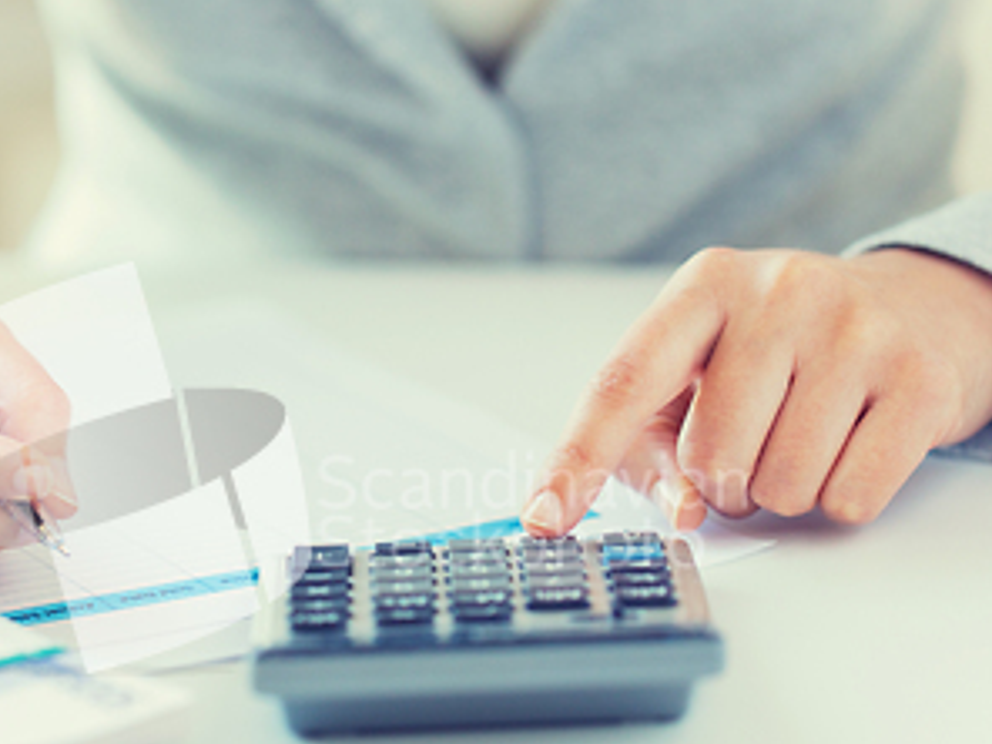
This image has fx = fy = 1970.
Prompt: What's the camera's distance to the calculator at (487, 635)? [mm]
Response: Looks like 433 mm.

